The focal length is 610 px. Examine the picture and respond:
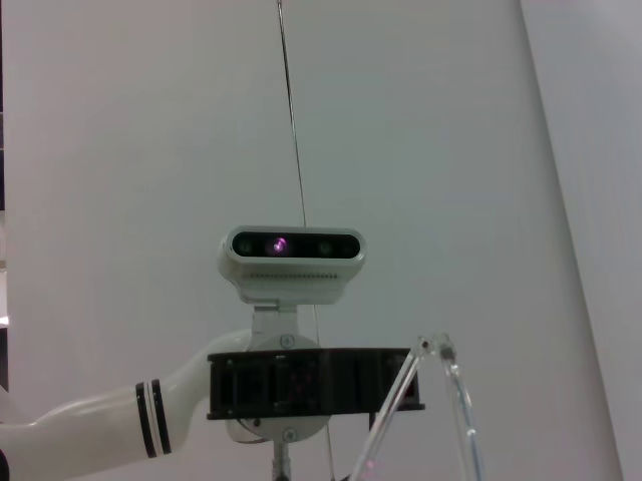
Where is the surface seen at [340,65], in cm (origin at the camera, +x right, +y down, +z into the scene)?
(1.9, -25.9, 89.4)

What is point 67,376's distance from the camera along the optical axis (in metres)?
0.794

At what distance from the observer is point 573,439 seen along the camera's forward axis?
2.671 feet

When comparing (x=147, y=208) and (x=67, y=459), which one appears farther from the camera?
(x=147, y=208)

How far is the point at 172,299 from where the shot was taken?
0.825 m

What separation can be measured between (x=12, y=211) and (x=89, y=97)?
19.1 cm

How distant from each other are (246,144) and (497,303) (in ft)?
1.373

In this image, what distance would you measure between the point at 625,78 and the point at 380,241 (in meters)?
0.359

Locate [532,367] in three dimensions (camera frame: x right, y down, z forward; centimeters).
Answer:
(27.8, 17.1, 83.1)

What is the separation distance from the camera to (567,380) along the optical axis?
2.724 ft

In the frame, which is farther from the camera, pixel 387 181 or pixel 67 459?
pixel 387 181

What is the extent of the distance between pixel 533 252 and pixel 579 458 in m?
0.281

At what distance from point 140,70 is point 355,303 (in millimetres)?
453

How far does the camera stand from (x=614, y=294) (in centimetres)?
76.3

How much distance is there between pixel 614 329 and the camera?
77.0cm

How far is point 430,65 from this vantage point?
904 mm

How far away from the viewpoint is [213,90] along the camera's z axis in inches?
34.65

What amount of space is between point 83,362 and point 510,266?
59.1 centimetres

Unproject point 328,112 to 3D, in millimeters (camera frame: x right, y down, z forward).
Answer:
(1, -188, 884)

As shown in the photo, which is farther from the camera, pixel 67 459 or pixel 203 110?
pixel 203 110

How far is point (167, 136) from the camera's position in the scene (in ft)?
2.845
